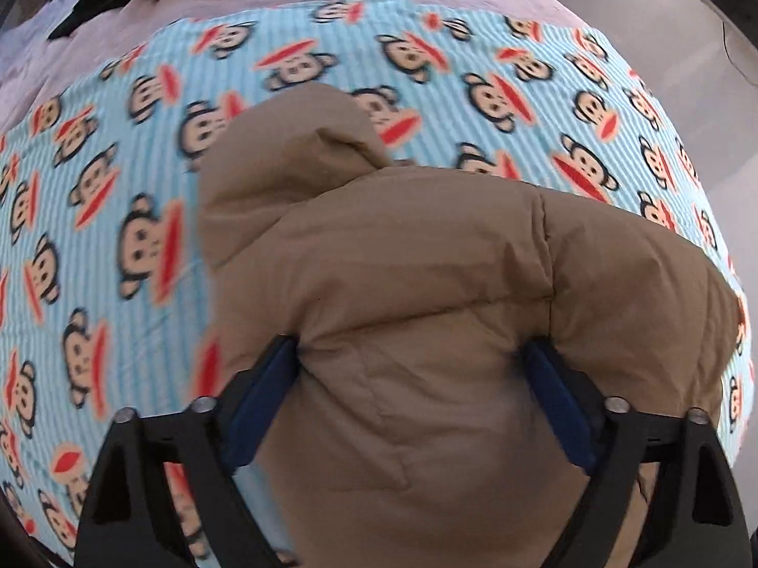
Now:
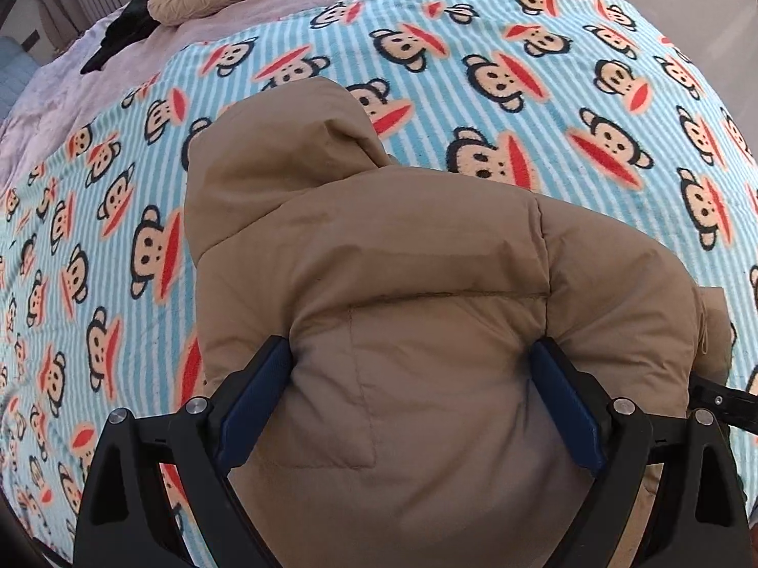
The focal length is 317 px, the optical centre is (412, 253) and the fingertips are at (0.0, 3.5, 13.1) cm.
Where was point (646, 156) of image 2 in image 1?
[613, 179]
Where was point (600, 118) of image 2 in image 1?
[577, 144]
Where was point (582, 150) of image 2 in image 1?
[563, 172]
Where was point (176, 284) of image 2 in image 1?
[180, 283]
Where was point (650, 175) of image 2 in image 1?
[616, 196]
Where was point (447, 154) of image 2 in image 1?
[452, 166]
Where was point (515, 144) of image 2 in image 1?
[509, 163]
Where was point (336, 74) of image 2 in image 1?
[345, 74]
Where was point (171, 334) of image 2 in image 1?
[178, 340]
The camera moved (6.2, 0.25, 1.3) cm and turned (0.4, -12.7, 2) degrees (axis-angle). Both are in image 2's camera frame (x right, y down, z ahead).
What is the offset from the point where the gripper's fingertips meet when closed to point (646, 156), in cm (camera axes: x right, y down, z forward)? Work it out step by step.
Match in image 1: (613, 179)
Lens distortion: too large to triangulate
Depth ≈ 22.5 cm
Right of the camera ≈ 21.7 cm
Down from the camera ≈ -9.0 cm
Offset = (right, down, depth) - fingertips = (21.7, -9.0, 22.5) - (0.0, 3.5, 13.1) = (21.7, -12.5, 9.4) cm
Is that point where the fingertips would close? no
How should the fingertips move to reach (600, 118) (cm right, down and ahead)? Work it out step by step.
Match in image 1: (577, 144)
Lens distortion: too large to triangulate
Depth ≈ 24.4 cm
Right of the camera ≈ 17.9 cm
Down from the camera ≈ -12.9 cm
Offset = (right, down, depth) - fingertips = (17.9, -12.9, 24.4) - (0.0, 3.5, 13.1) = (17.9, -16.4, 11.3) cm
Is that point where the fingertips would close? no
